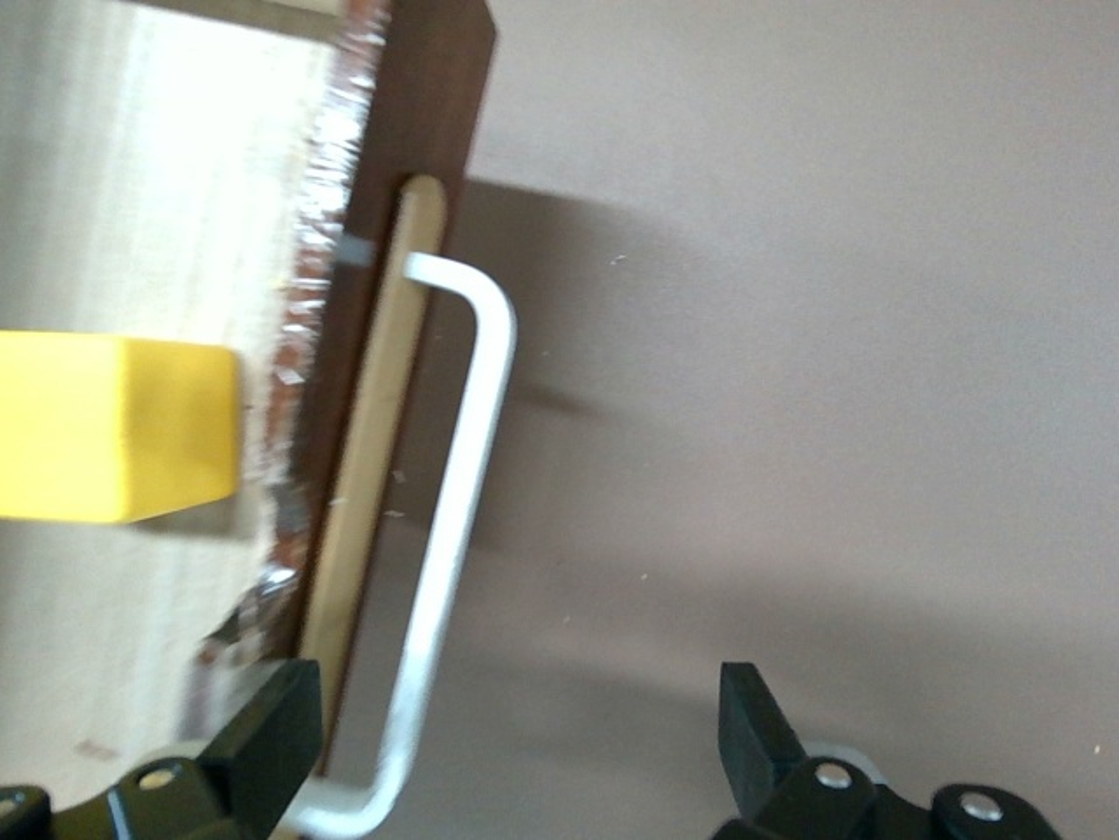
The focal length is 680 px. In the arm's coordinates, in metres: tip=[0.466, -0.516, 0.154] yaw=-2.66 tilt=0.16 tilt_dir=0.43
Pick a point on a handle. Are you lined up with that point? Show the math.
Handle: at (327, 809)
Going straight down, the gripper lands at: (600, 528)
Gap right in the picture ≈ -0.059 m
Gap up in the picture ≈ -0.046 m
Picture right, in the arm's axes = (cos(yaw), sin(yaw)) = (cos(-2.66), sin(-2.66)) = (-0.886, -0.463)
Picture up, in the arm's axes = (-sin(yaw), cos(yaw)) = (0.463, -0.886)
Move = gap right · picture right + gap up · picture up = -0.059 · (-0.886, -0.463) + (-0.046) · (0.463, -0.886) = (0.031, 0.068) m
Goal = tip + move = (0.466, -0.516) + (0.031, 0.068) = (0.497, -0.448) m
Length of the move = √(0.031² + 0.068²) = 0.075 m
Lined up (within 0.02 m)? 0.075 ≥ 0.02, so no
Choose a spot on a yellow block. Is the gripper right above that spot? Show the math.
Yellow block: at (118, 427)
Going straight down, the gripper lands at: (600, 528)
Gap right in the picture ≈ -0.108 m
Gap up in the picture ≈ 0.062 m
Picture right, in the arm's axes = (cos(yaw), sin(yaw)) = (cos(-2.66), sin(-2.66)) = (-0.886, -0.463)
Picture up, in the arm's axes = (-sin(yaw), cos(yaw)) = (0.463, -0.886)
Move = gap right · picture right + gap up · picture up = -0.108 · (-0.886, -0.463) + 0.062 · (0.463, -0.886) = (0.124, -0.005) m
Goal = tip + move = (0.466, -0.516) + (0.124, -0.005) = (0.590, -0.521) m
Length of the move = √(0.124² + (-0.005)²) = 0.124 m
Lined up (within 0.02 m)? 0.124 ≥ 0.02, so no
